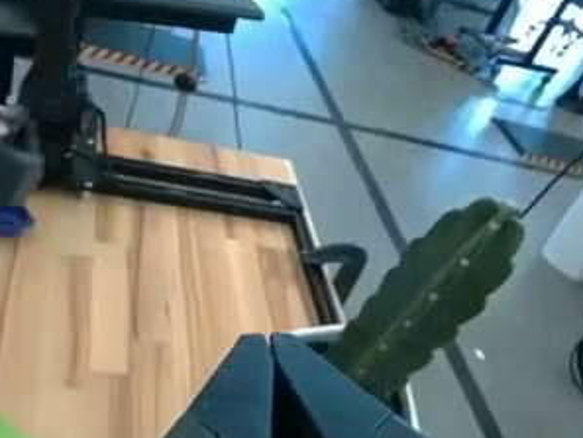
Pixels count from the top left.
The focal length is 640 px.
Along the camera's viewing axis, point (521, 122) is 4.73 m out.
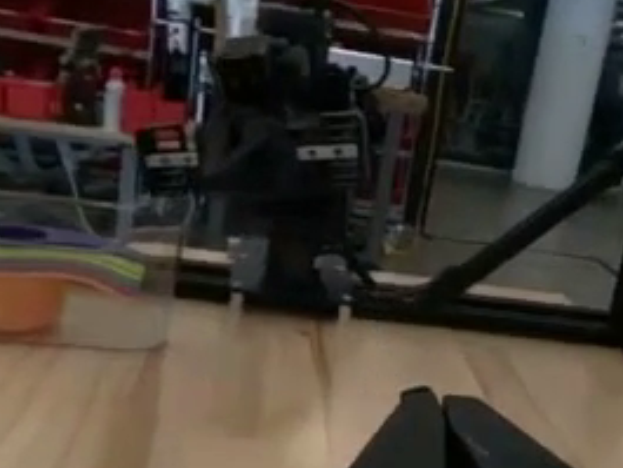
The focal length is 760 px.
Along the camera's viewing axis, point (27, 50) is 3.63 m out.
